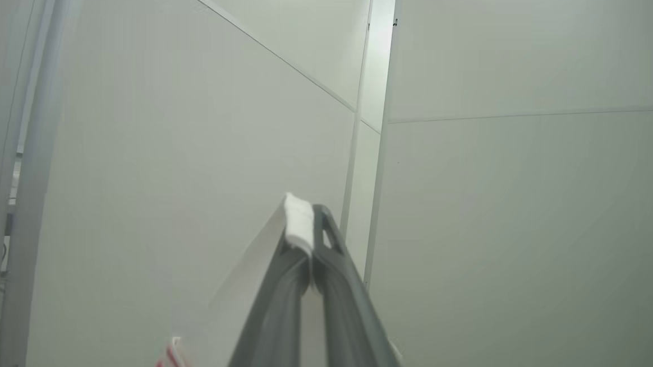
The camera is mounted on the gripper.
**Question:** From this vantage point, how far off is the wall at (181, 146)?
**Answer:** approximately 597 mm

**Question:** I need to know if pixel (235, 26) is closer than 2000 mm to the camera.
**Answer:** yes

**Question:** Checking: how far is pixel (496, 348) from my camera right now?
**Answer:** approximately 853 mm

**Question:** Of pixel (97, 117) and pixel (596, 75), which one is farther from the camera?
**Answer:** pixel (596, 75)

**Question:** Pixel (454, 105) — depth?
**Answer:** approximately 1008 mm

